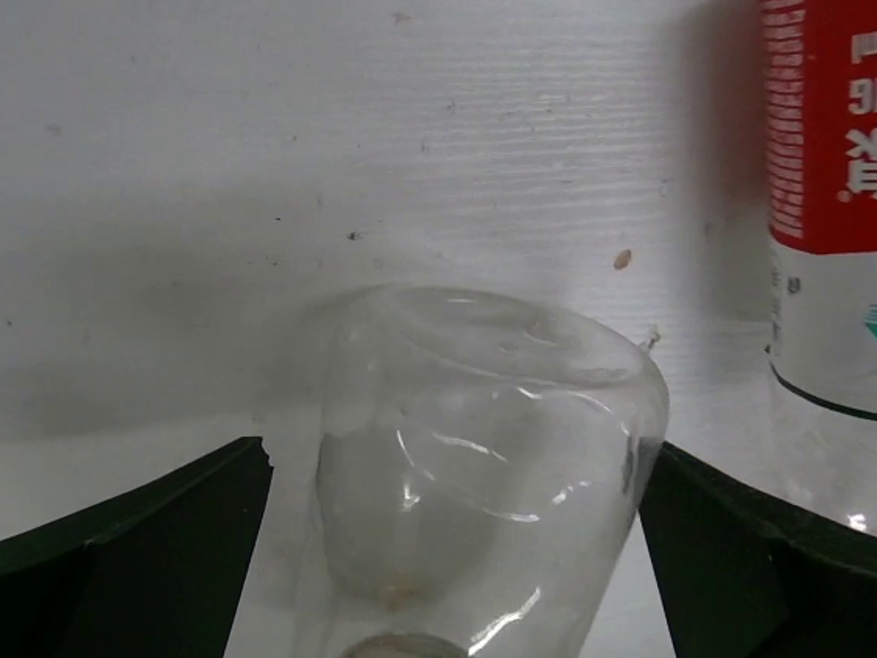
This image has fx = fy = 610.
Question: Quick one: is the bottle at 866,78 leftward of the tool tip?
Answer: No.

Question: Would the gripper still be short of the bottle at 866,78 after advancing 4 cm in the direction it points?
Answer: No.

